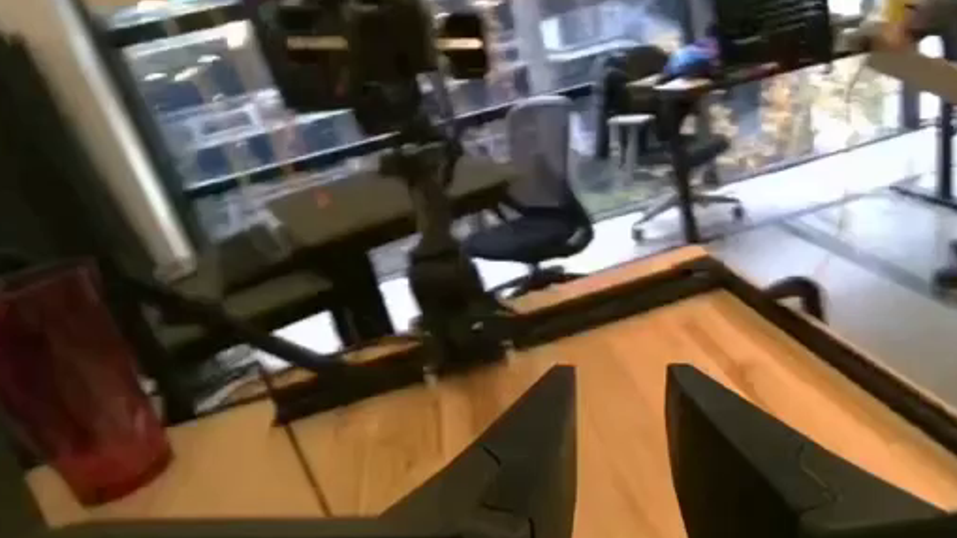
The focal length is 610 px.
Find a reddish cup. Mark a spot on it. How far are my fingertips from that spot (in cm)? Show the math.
Where the fingertips would meet: pixel (629, 391), depth ≈ 10.9 cm
Reddish cup: pixel (51, 397), depth ≈ 39.5 cm
Forward = object depth - fingertip depth = 39.5 - 10.9 = 28.6 cm
Right of the fingertips ≈ -34.9 cm
Down from the fingertips ≈ 5.4 cm
Distance = sqrt(forward^2 + right^2 + down^2) = sqrt(28.6^2 + (-34.9)^2 + 5.4^2) = 45.4 cm
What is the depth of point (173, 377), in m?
0.731
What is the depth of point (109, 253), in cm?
65.9
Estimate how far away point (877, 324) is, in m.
2.315
